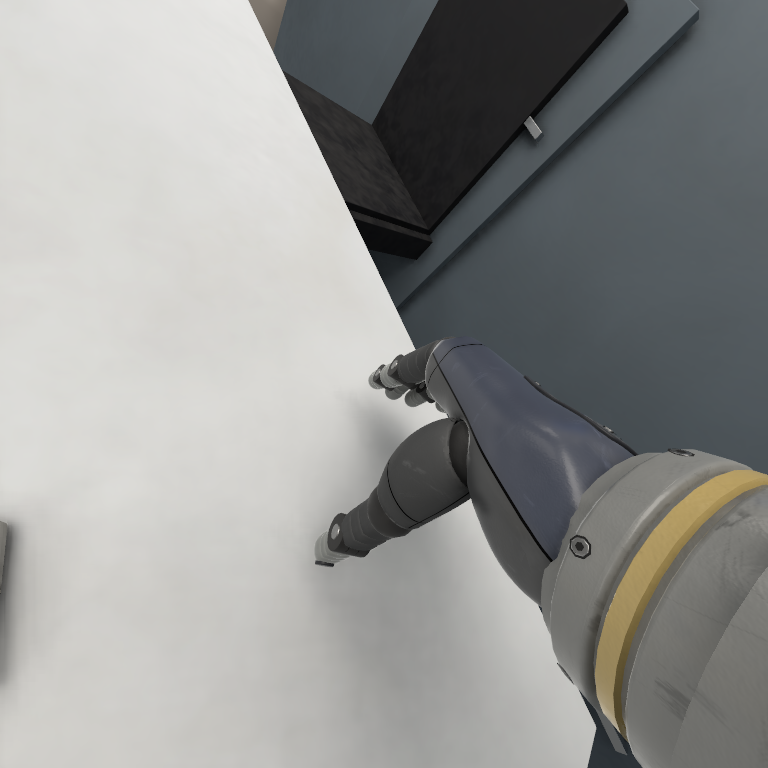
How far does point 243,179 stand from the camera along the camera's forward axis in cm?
30.5

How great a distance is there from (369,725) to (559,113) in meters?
1.139

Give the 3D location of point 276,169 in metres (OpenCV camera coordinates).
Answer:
(-0.125, -0.250, 0.345)

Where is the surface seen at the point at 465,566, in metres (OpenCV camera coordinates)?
(0.072, 0.161, 0.260)

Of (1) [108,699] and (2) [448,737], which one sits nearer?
(1) [108,699]

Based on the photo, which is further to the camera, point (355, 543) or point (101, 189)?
point (101, 189)

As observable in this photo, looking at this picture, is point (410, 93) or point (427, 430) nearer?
point (427, 430)

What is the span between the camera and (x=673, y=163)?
64.5 centimetres

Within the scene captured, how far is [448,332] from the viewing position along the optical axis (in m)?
1.110

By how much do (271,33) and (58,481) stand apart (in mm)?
2917

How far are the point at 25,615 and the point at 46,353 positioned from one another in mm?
121

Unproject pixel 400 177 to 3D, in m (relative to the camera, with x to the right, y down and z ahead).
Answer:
(0.060, -0.756, 1.082)

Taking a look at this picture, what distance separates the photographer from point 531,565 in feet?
0.220

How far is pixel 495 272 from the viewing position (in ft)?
3.125

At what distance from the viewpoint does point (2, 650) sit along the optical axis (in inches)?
4.45

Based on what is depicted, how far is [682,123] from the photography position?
2.058ft

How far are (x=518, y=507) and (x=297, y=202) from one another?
38.5 cm

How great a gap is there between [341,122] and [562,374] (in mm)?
1077

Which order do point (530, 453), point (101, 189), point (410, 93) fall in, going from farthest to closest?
point (410, 93)
point (101, 189)
point (530, 453)

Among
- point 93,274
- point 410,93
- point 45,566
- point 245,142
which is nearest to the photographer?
point 45,566

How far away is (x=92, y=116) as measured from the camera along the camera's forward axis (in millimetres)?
233

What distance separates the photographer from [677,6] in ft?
1.917

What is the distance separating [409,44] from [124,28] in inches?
44.25
